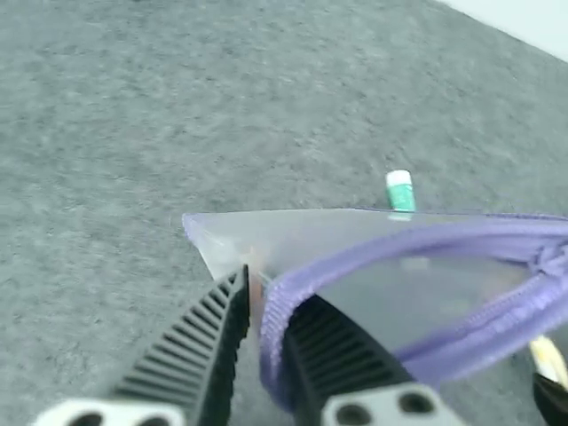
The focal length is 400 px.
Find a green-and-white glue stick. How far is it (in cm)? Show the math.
Position in the image: (399, 190)
Edge pixels: (396, 171), (403, 211)
Apparent span = √((403 − 396)² + (211 − 171)²) = 41 px
Actual span ≈ 3.6 cm
Distance from the camera = focal length × actual span / apparent span = 400 × 3.6 / 41 = 35.1 cm
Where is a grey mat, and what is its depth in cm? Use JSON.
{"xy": [134, 106], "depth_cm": 33.6}
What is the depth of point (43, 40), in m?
0.347
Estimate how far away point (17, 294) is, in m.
0.266
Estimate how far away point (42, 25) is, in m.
0.353
